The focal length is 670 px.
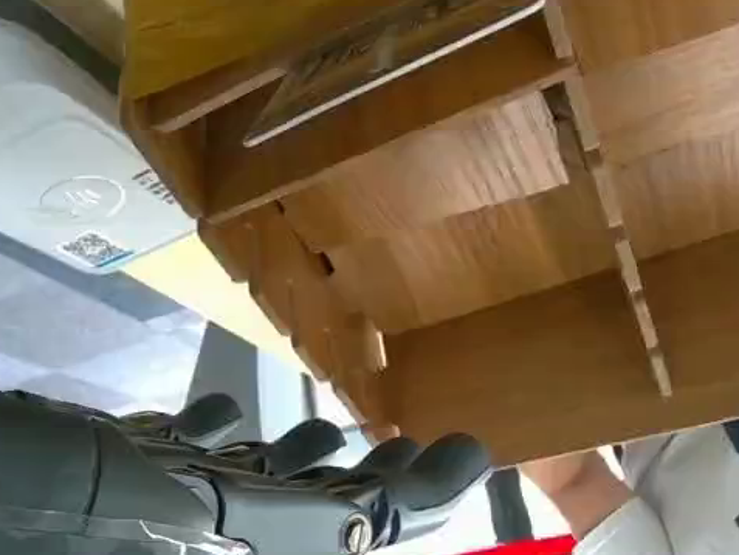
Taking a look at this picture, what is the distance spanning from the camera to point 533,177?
0.652ft

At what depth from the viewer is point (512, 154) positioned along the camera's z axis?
193mm

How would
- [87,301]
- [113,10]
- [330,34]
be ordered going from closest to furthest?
[330,34], [113,10], [87,301]

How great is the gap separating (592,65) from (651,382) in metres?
0.114

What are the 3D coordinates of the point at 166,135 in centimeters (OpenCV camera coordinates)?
(-5.3, -3.7, 17.1)

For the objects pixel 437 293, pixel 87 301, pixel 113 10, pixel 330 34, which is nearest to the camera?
pixel 330 34

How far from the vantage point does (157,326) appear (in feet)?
6.880

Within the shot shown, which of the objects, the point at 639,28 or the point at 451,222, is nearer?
the point at 639,28

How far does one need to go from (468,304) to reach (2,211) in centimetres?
18.3

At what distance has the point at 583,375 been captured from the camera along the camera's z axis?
0.243 m

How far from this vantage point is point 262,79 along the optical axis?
0.155 metres

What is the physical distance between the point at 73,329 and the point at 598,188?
6.921 ft

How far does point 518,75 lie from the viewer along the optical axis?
6.10 inches

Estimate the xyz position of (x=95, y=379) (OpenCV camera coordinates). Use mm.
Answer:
(-1021, 378, 2412)

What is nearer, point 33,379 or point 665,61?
point 665,61

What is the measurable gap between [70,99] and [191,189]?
0.060m

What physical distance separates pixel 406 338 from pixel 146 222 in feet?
0.382

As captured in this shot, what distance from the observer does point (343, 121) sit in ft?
0.563

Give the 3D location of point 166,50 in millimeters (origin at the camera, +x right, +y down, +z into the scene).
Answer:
(-51, -57, 163)

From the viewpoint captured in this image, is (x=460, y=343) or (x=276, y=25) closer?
(x=276, y=25)

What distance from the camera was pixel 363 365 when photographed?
26.5 cm

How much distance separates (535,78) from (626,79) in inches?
1.89

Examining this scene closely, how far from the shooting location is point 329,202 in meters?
0.224
